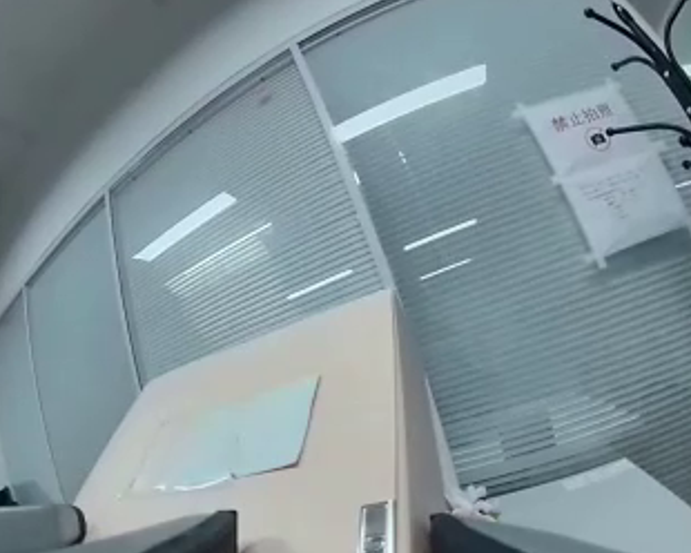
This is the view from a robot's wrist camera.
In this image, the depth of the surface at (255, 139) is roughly 118 cm.
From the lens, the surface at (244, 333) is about 104 cm away.
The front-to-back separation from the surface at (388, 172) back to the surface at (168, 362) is 16 cm.
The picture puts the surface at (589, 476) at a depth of 60 cm.
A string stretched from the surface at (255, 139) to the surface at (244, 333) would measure 69 cm.
